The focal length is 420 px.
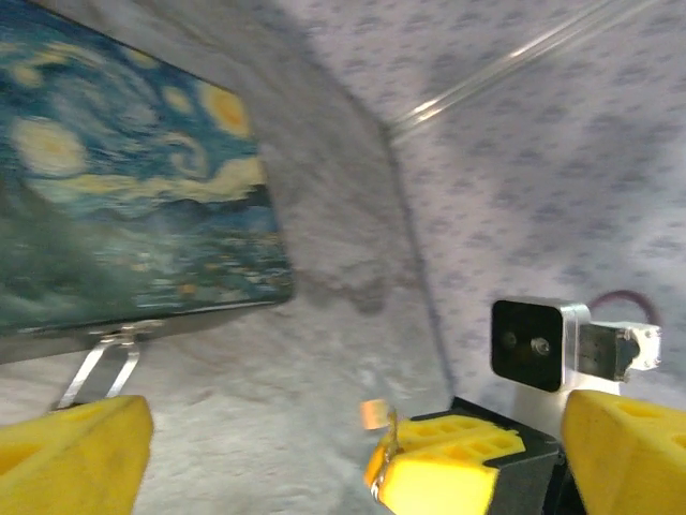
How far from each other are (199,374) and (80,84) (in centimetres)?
21.1

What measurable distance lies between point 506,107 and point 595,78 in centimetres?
15.2

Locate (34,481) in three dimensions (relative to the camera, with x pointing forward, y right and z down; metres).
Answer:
(0.061, -0.046, 0.033)

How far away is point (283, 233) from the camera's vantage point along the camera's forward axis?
0.472m

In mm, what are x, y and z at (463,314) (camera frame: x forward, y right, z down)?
(787, 216, 106)

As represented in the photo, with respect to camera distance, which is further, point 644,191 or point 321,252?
point 644,191

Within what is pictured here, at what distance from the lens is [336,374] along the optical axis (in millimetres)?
462

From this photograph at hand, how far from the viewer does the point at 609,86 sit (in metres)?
0.712

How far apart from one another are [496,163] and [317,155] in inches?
15.26

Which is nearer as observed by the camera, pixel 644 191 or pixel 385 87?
pixel 644 191

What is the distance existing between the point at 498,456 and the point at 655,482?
0.323 ft

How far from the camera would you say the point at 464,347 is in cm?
77.4

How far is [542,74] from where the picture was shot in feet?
2.557

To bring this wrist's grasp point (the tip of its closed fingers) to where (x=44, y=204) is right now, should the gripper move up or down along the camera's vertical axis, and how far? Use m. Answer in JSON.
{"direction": "up", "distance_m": 0.060}

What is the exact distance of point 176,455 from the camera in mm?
286

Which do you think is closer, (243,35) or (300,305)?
(300,305)

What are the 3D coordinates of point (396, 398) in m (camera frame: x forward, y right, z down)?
(0.547, 0.062, 0.183)

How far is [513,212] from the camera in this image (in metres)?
0.769

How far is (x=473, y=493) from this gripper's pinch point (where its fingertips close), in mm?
79

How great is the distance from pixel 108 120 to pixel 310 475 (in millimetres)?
326

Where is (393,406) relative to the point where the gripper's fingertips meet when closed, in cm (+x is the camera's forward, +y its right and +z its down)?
(44.3, 5.7, 15.3)

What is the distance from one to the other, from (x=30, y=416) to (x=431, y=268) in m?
0.703

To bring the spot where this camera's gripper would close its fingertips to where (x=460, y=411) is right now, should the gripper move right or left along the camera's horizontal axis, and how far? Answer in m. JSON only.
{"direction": "right", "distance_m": 0.053}

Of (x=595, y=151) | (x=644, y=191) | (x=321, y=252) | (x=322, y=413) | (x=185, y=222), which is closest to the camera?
(x=185, y=222)

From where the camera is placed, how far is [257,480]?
1.092 ft

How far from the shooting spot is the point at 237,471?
0.321 metres

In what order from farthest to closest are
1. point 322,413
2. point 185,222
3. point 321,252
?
point 321,252 > point 322,413 > point 185,222
